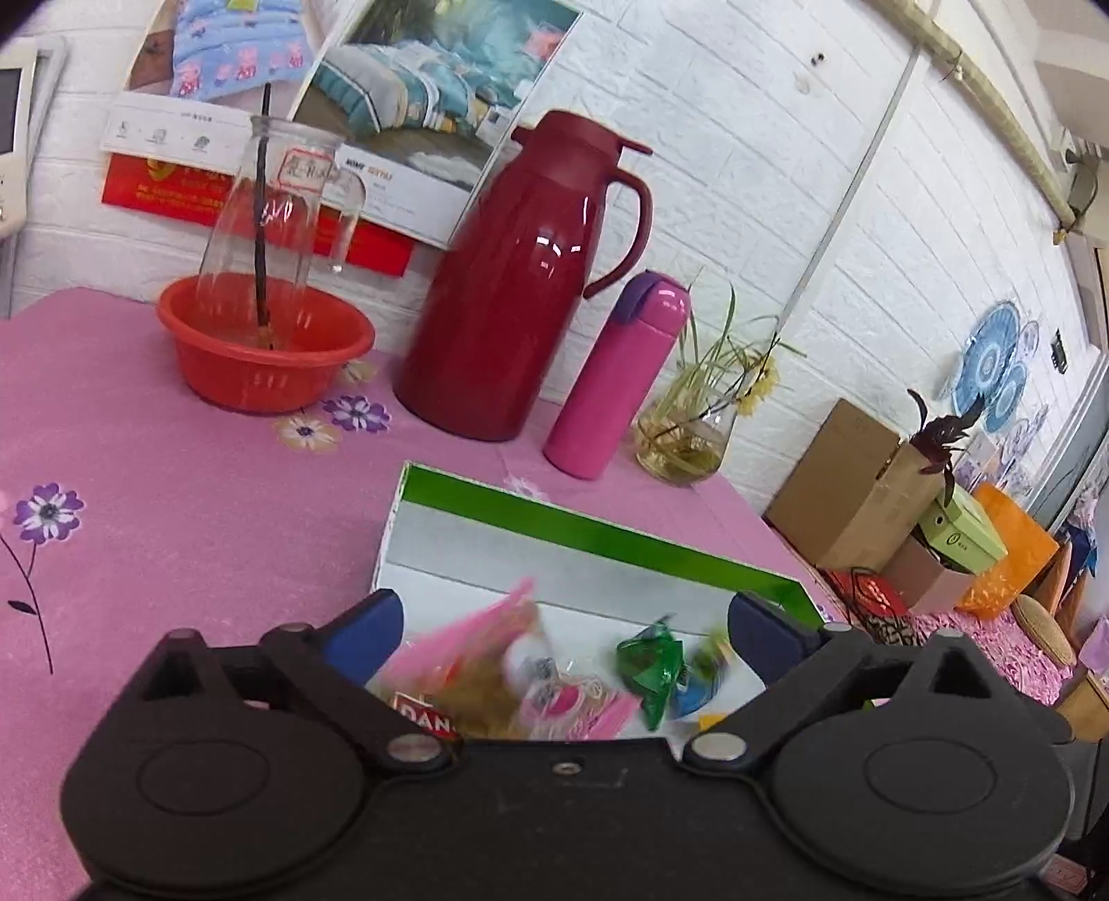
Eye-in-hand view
If you crop this photo from the top edge downward, is the pink bottle at 649,317 the last of the two to be cut away, compared with the small dark green packet at 649,661?
no
If the true camera distance of the pink bottle at 649,317 were mistakenly recorded as the distance of the small dark green packet at 649,661, would the recorded value for the small dark green packet at 649,661 be too high or too low?
too high
If a second camera were placed far out along the first camera's view direction, facing back at it, which object would it see as closer, the small dark green packet at 649,661 or the pink bottle at 649,317?
the pink bottle
